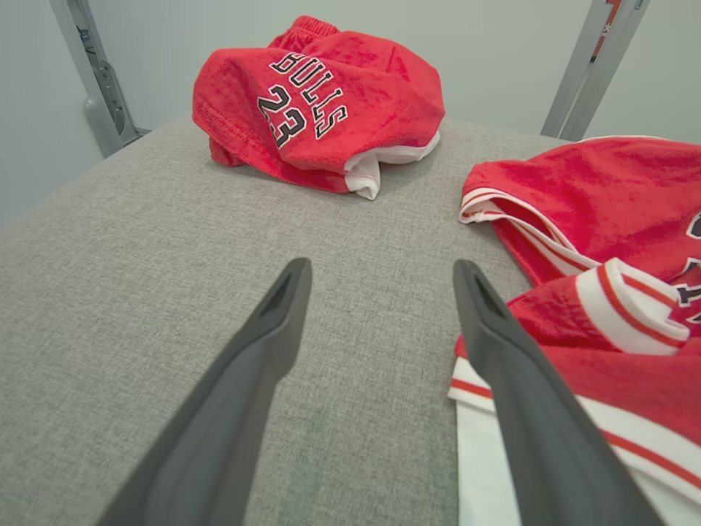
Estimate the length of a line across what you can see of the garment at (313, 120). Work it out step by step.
True size ~ 12.2 cm
Edges: (296, 184), (339, 31)
Size in the image = sqrt((339 - 296)**2 + (184 - 31)**2) = 159 px
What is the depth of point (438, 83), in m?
0.320
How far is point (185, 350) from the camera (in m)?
0.168
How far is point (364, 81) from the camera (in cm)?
23.2
